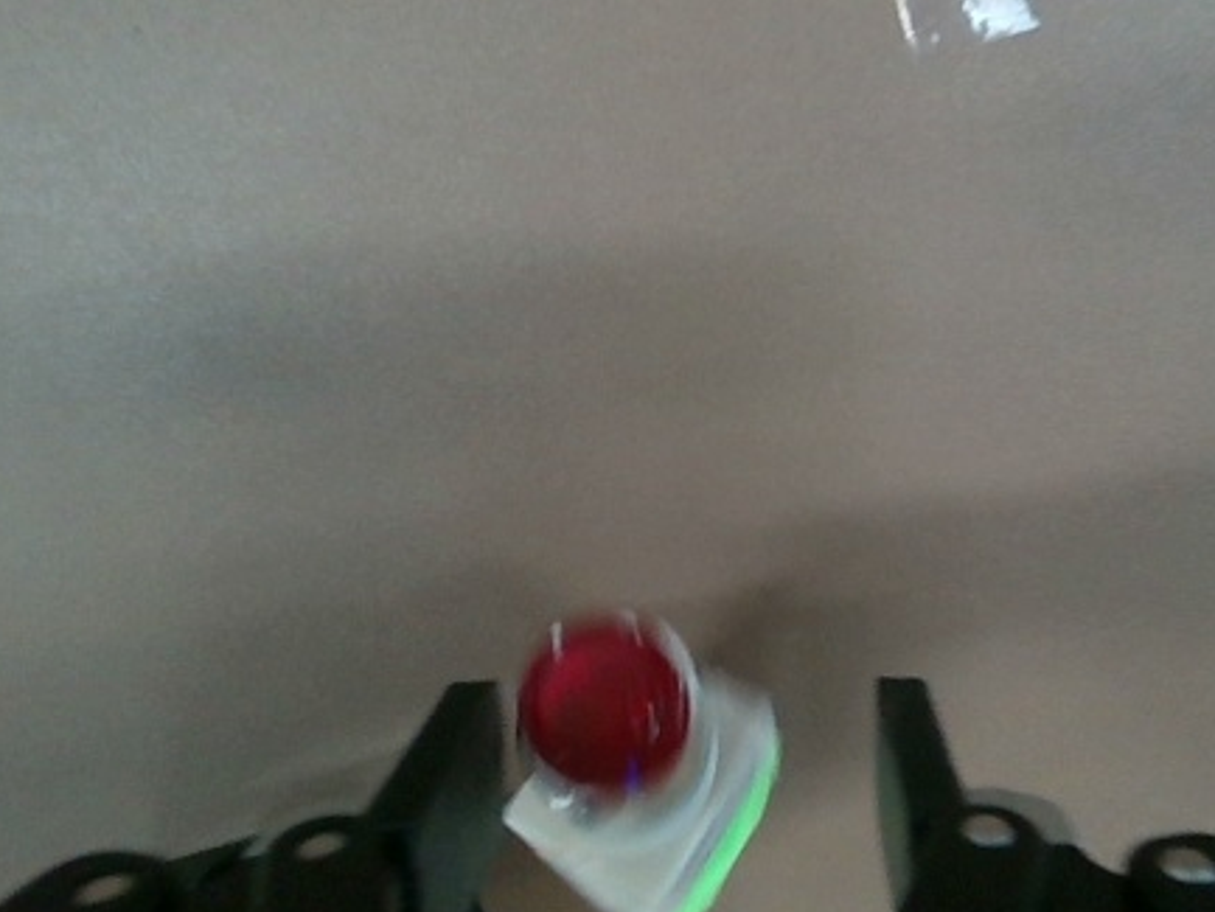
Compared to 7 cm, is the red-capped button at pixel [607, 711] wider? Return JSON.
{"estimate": false}
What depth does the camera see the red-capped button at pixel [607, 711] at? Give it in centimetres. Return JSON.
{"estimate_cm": 16.8}
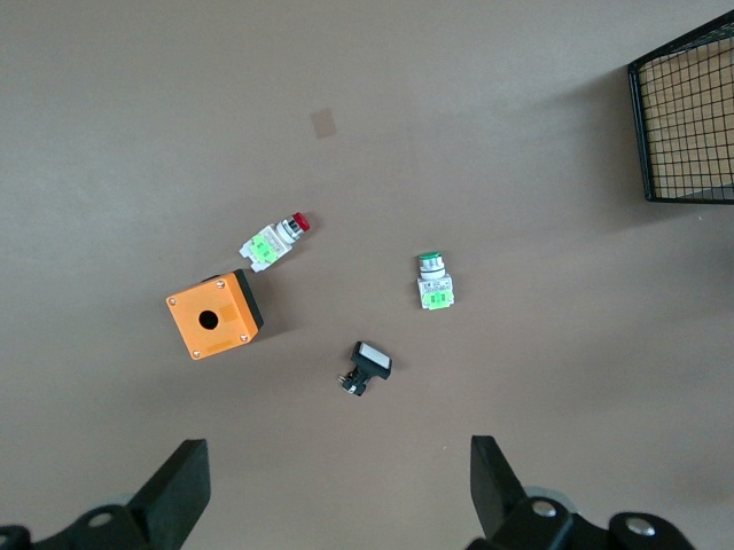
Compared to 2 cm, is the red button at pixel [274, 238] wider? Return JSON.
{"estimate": true}
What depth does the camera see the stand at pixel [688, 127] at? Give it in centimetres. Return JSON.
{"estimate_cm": 47.1}
